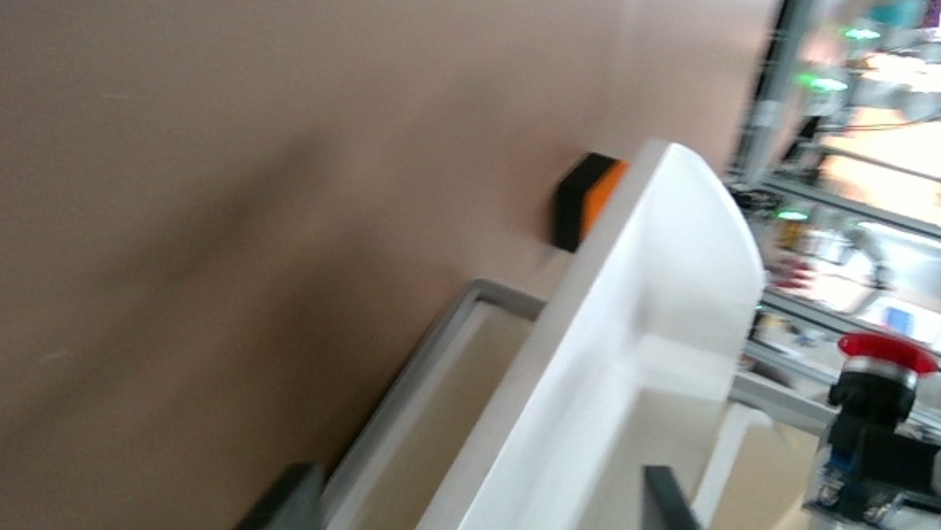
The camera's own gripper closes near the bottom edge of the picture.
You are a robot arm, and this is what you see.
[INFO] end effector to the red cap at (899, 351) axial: 25.2 cm.
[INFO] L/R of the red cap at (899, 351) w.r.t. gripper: Right.
